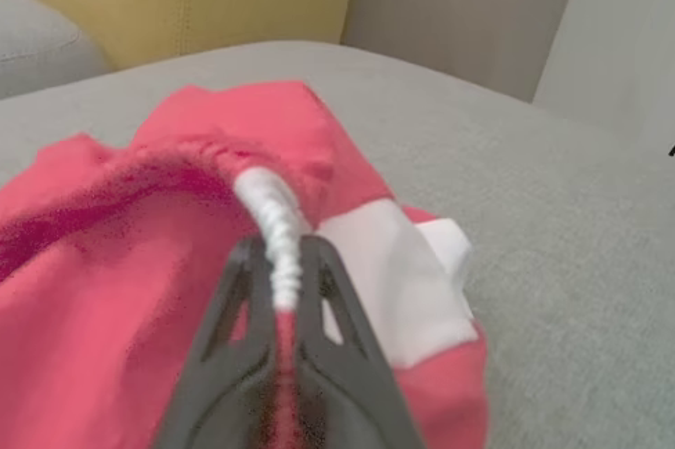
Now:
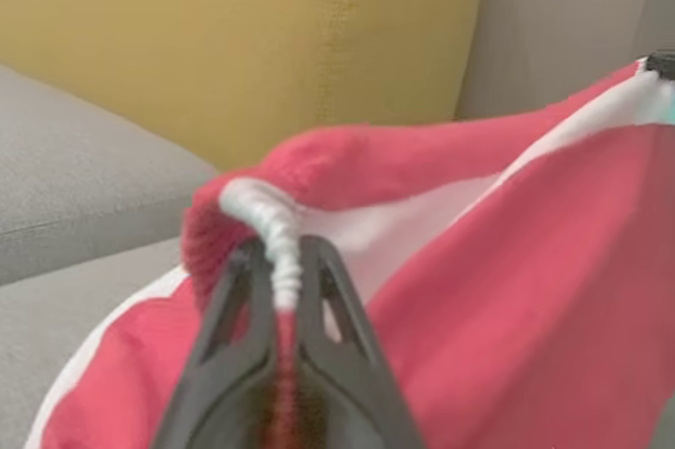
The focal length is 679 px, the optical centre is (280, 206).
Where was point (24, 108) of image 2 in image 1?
out of view
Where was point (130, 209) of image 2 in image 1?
out of view
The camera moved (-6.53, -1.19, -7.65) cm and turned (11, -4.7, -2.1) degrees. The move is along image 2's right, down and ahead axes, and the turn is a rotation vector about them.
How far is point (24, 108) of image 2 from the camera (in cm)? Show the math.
In image 1: out of view, so can't triangulate
Depth by eye ~ 74.1 cm
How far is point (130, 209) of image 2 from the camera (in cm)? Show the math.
In image 1: out of view, so can't triangulate
Depth by eye ~ 59.3 cm
